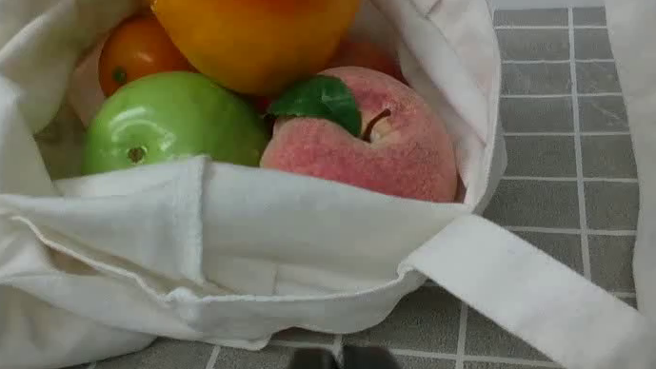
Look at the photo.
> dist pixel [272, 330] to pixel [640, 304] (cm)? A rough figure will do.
13
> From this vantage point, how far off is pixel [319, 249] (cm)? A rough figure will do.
28
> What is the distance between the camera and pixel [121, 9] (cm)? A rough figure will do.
34
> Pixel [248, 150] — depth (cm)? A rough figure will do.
31
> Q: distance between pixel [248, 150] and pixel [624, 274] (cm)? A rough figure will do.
15
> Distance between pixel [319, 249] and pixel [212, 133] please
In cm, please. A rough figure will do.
6
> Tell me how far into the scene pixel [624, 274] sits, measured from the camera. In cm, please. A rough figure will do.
33
